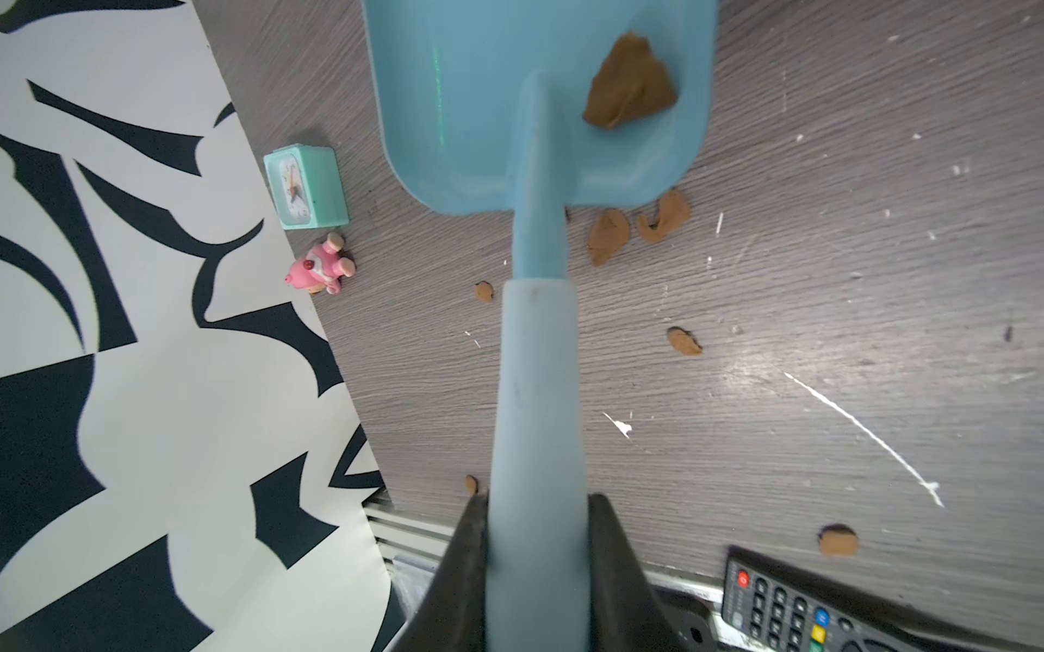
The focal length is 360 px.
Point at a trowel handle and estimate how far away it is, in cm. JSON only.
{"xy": [538, 585], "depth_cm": 6.5}
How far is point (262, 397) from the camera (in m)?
0.39
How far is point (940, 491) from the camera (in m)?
0.16
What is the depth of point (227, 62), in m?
0.34
